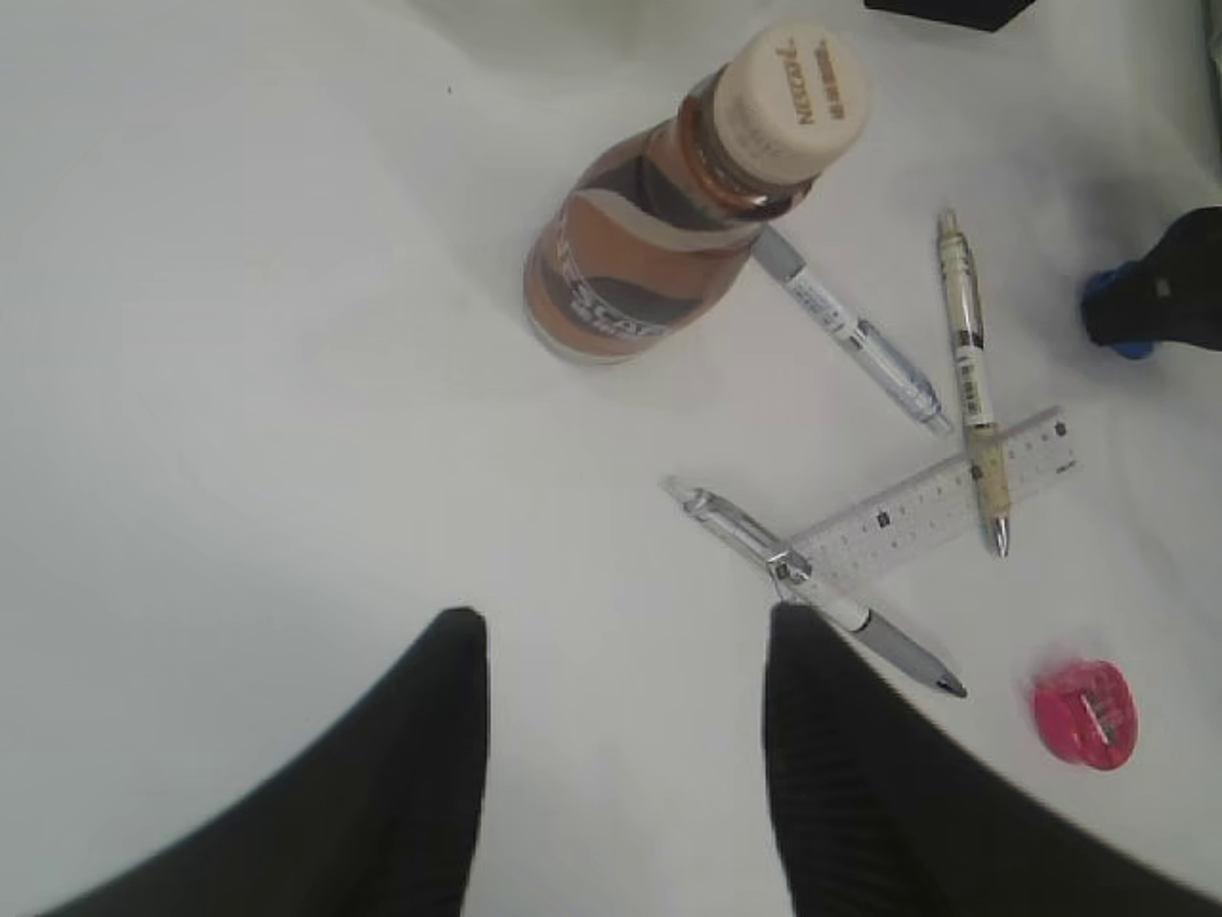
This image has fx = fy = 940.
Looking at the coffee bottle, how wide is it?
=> Somewhere near 0.043 meters.
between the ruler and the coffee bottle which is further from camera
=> Looks like the ruler.
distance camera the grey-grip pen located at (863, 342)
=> Depth: 0.387 meters.
